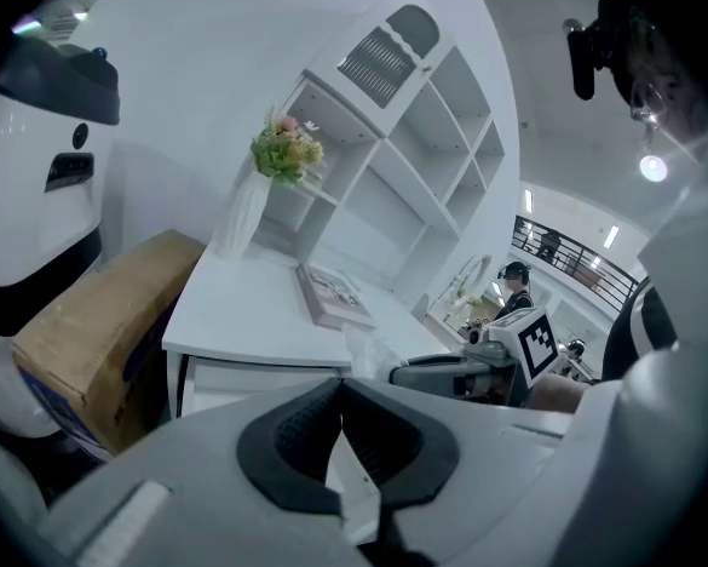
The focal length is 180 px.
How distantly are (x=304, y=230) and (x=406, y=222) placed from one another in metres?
0.640

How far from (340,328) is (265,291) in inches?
7.30

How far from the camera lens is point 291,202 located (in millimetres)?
699

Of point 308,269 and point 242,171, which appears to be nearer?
point 242,171

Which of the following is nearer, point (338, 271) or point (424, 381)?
point (424, 381)

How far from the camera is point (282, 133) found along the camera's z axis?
295 millimetres

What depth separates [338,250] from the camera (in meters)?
0.920

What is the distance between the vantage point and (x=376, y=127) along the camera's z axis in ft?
1.512

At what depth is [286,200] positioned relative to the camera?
686 mm

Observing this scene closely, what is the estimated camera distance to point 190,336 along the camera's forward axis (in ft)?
0.558

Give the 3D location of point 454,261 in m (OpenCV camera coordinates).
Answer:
(0.884, -0.201, 1.507)

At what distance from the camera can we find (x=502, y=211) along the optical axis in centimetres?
156.9

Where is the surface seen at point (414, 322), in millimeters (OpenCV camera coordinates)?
(311, 199, 901)

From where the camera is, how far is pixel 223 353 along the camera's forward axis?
18.7 cm

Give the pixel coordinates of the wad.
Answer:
(373, 350)

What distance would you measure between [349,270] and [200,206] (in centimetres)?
75.9

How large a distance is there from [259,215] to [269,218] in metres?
0.362

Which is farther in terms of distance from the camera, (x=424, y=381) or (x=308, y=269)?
(x=308, y=269)
